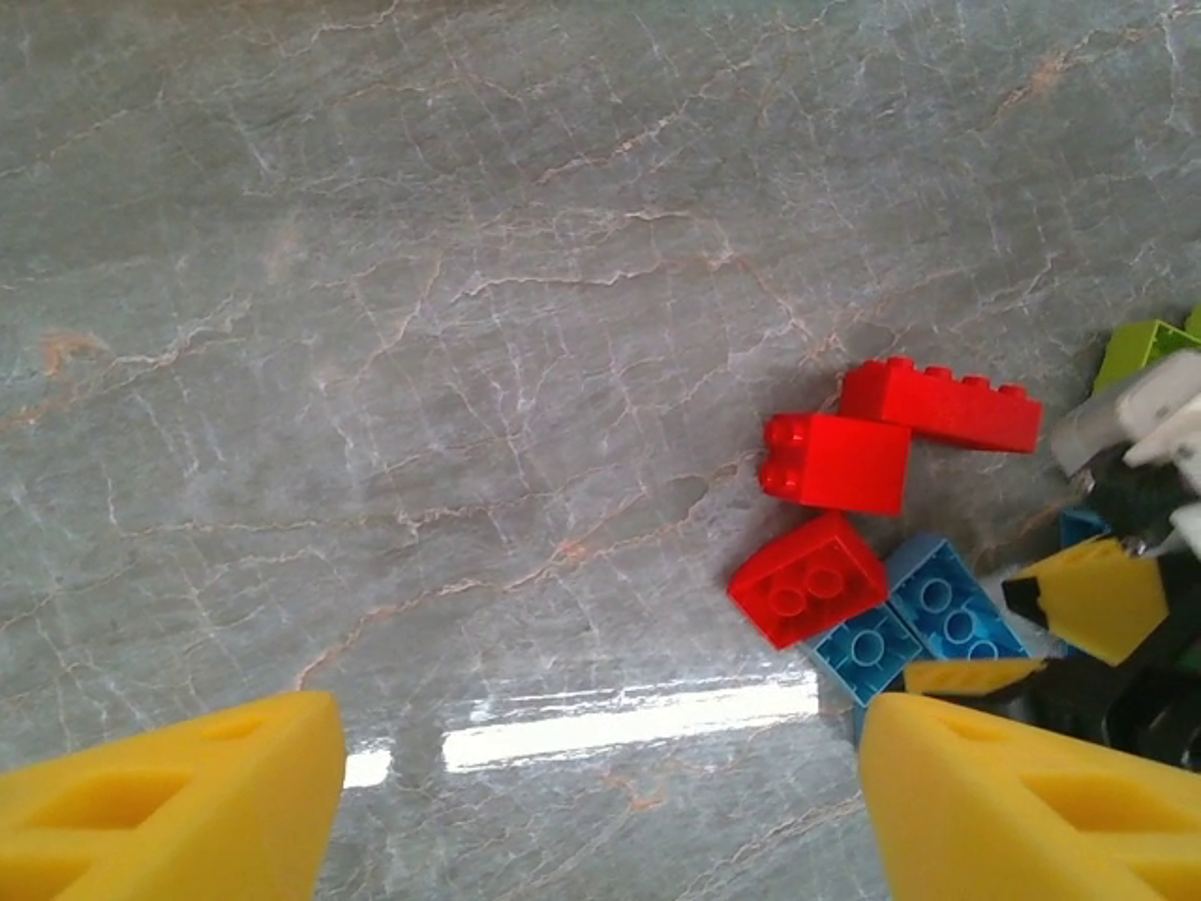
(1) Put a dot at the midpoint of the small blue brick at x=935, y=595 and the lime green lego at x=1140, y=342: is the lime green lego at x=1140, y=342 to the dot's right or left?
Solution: right
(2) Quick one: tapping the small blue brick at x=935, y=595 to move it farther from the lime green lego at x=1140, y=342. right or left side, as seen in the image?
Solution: right
